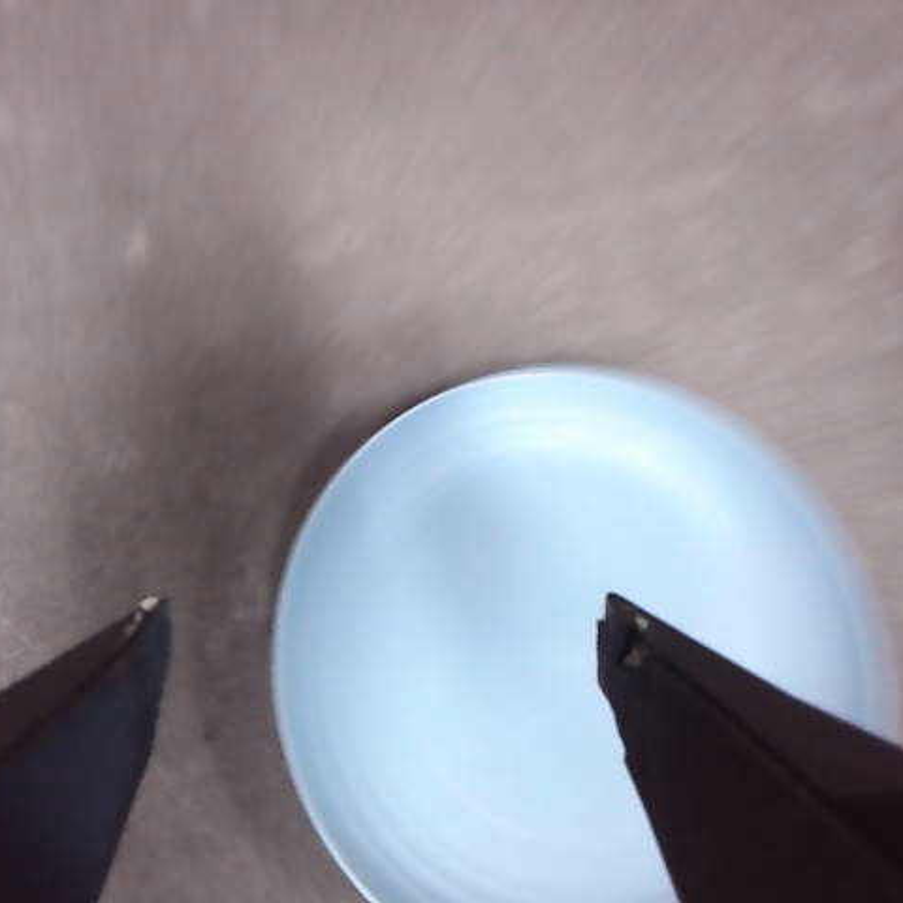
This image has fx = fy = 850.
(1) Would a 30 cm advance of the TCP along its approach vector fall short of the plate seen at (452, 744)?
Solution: no
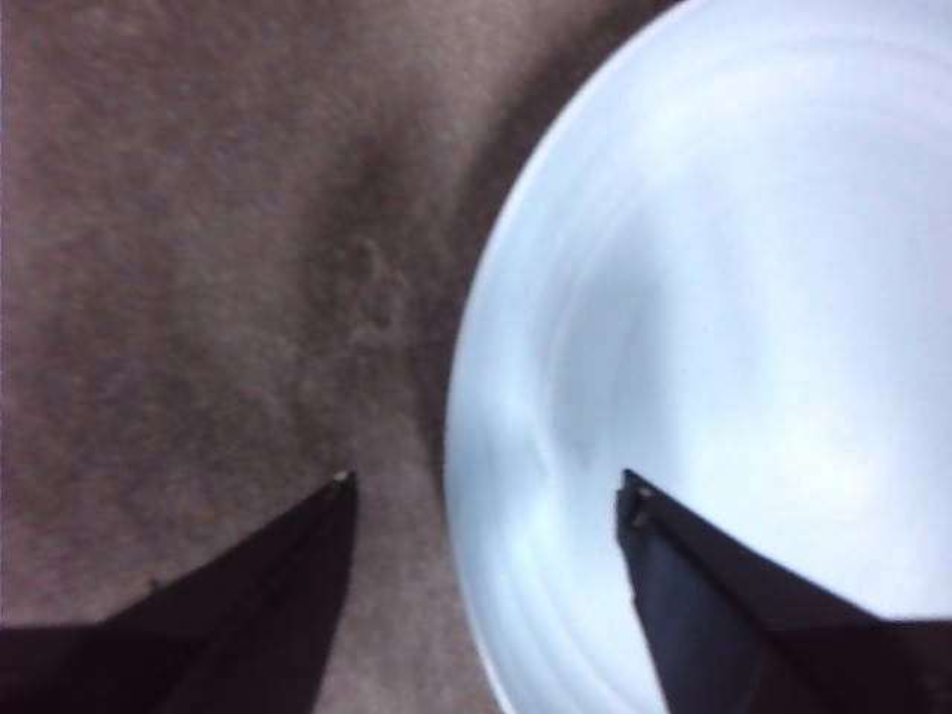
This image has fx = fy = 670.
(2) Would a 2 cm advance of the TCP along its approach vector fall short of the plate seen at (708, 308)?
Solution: yes
